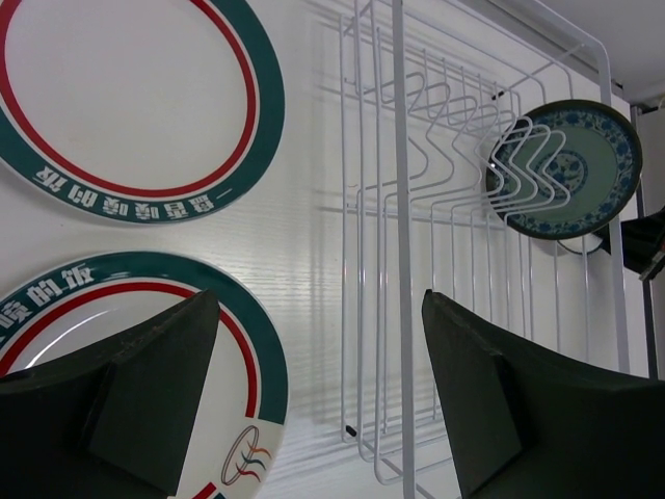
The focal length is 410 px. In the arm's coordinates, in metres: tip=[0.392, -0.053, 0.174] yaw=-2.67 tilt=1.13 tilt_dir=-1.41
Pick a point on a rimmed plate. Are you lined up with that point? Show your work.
Rimmed plate: pixel (596, 165)
Going straight down, the gripper lands at: (197, 309)
Gap right in the image ≈ 0.360 m
Gap up in the image ≈ 0.143 m
Image right, in the arm's axes = (cos(yaw), sin(yaw)) = (cos(-2.67), sin(-2.67)) = (-0.891, -0.454)
Image up, in the arm's axes = (-sin(yaw), cos(yaw)) = (0.454, -0.891)
Move = gap right × image right + gap up × image up = 0.360 × (-0.891, -0.454) + 0.143 × (0.454, -0.891) = (-0.256, -0.291) m
Target = tip + move = (0.392, -0.053) + (-0.256, -0.291) = (0.136, -0.344) m
Length of the move = √((-0.256)² + (-0.291)²) = 0.388 m
Lined up (within 0.02 m)? 0.388 ≥ 0.02, so no
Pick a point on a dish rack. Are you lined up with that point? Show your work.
Dish rack: pixel (432, 94)
Going straight down, the gripper lands at: (197, 309)
Gap right in the image ≈ 0.238 m
Gap up in the image ≈ 0.233 m
Image right, in the arm's axes = (cos(yaw), sin(yaw)) = (cos(-2.67), sin(-2.67)) = (-0.891, -0.454)
Image up, in the arm's axes = (-sin(yaw), cos(yaw)) = (0.454, -0.891)
Move = gap right × image right + gap up × image up = 0.238 × (-0.891, -0.454) + 0.233 × (0.454, -0.891) = (-0.106, -0.316) m
Target = tip + move = (0.392, -0.053) + (-0.106, -0.316) = (0.286, -0.369) m
Length of the move = √((-0.106)² + (-0.316)²) = 0.333 m
Lined up (within 0.02 m)? 0.333 ≥ 0.02, so no
